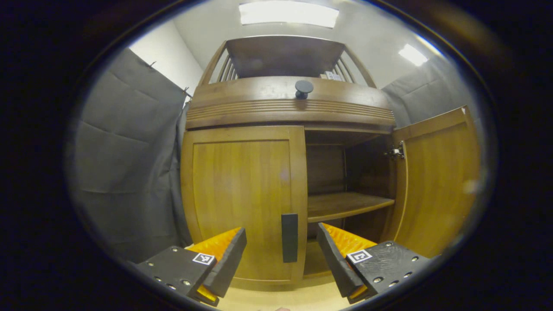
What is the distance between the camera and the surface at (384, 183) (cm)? 32.5 centimeters.
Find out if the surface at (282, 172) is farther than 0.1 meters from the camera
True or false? True.
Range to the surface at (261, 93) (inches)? 12.5 inches.
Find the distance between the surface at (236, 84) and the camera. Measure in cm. 32.6 centimeters.
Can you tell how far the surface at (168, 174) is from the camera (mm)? 887 millimeters.
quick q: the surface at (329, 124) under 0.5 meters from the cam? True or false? True.
